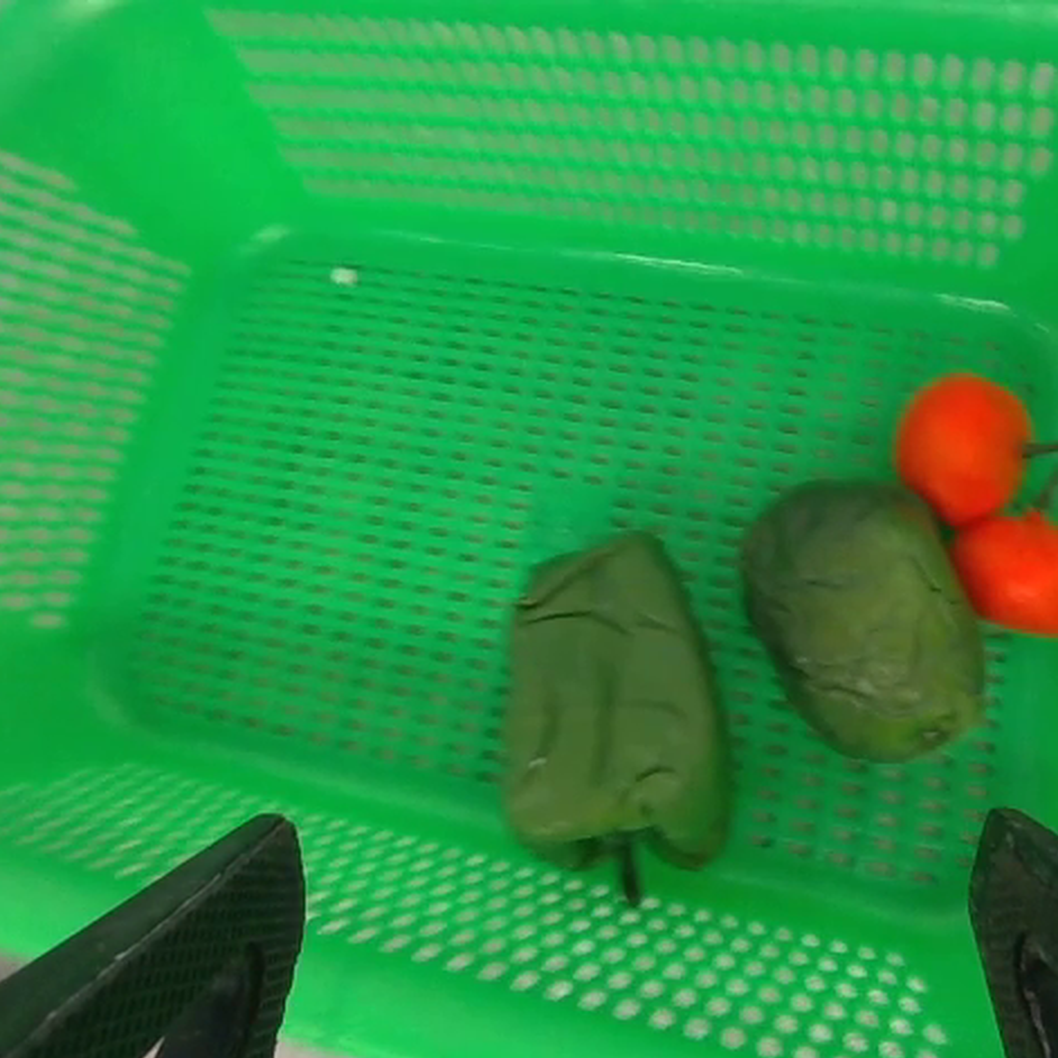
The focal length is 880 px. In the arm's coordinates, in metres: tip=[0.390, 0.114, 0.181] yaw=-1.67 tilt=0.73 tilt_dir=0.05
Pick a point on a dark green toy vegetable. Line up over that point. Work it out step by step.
Dark green toy vegetable: at (861, 616)
Spot straight below the gripper: (698, 818)
Offset right in the image ≈ 0.041 m
Offset up in the image ≈ 0.046 m
Image right, in the arm's axes = (cos(yaw), sin(yaw)) = (cos(-1.67), sin(-1.67)) = (-0.099, -0.995)
Image up, in the arm's axes = (-sin(yaw), cos(yaw)) = (0.995, -0.099)
Move = offset right · image right + offset up · image up = 0.041 · (-0.099, -0.995) + 0.046 · (0.995, -0.099) = (0.042, -0.045) m
Goal = tip + move = (0.390, 0.114) + (0.042, -0.045) = (0.432, 0.069) m
Length of the move = √(0.042² + (-0.045)²) = 0.062 m
Lined up already (within 0.02 m)? 0.062 ≥ 0.02, so no
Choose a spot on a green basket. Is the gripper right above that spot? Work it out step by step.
Green basket: at (311, 315)
Spot straight below the gripper: (698, 818)
Offset right in the image ≈ -0.138 m
Offset up in the image ≈ 0.170 m
Image right, in the arm's axes = (cos(yaw), sin(yaw)) = (cos(-1.67), sin(-1.67)) = (-0.099, -0.995)
Image up, in the arm's axes = (-sin(yaw), cos(yaw)) = (0.995, -0.099)
Move = offset right · image right + offset up · image up = -0.138 · (-0.099, -0.995) + 0.170 · (0.995, -0.099) = (0.183, 0.120) m
Goal = tip + move = (0.390, 0.114) + (0.183, 0.120) = (0.573, 0.234) m
Length of the move = √(0.183² + 0.120²) = 0.219 m
Lined up (within 0.02 m)? 0.219 ≥ 0.02, so no
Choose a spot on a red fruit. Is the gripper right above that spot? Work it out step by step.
Red fruit: at (964, 427)
Spot straight below the gripper: (698, 818)
Offset right in the image ≈ 0.074 m
Offset up in the image ≈ 0.101 m
Image right, in the arm's axes = (cos(yaw), sin(yaw)) = (cos(-1.67), sin(-1.67)) = (-0.099, -0.995)
Image up, in the arm's axes = (-sin(yaw), cos(yaw)) = (0.995, -0.099)
Move = offset right · image right + offset up · image up = 0.074 · (-0.099, -0.995) + 0.101 · (0.995, -0.099) = (0.093, -0.084) m
Goal = tip + move = (0.390, 0.114) + (0.093, -0.084) = (0.483, 0.030) m
Length of the move = √(0.093² + (-0.084)²) = 0.125 m
Lined up (within 0.02 m)? 0.125 ≥ 0.02, so no
